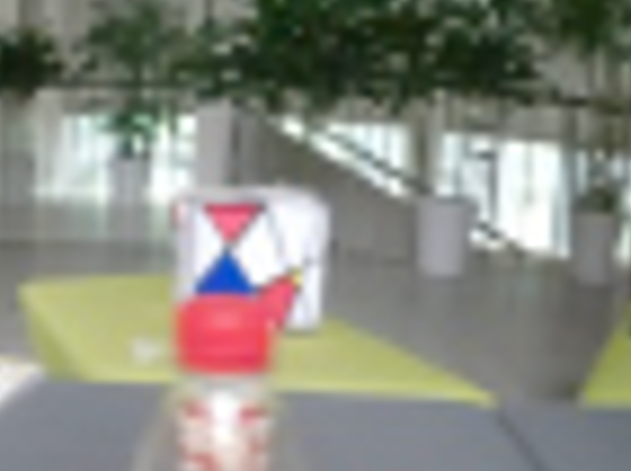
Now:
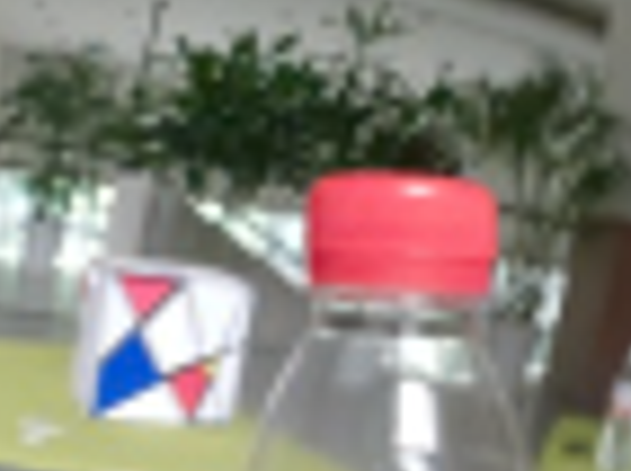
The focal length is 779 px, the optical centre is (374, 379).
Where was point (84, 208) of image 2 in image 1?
[168, 140]
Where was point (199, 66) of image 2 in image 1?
out of view
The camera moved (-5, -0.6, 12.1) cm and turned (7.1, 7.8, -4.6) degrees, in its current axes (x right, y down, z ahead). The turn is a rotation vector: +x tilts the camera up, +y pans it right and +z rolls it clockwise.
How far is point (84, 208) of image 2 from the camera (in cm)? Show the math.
In image 1: (168, 140)
Lens distortion: too large to triangulate
Depth by eye ≈ 613.7 cm
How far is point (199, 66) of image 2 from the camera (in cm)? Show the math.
In image 1: out of view, so can't triangulate
Depth by eye ≈ 357.4 cm
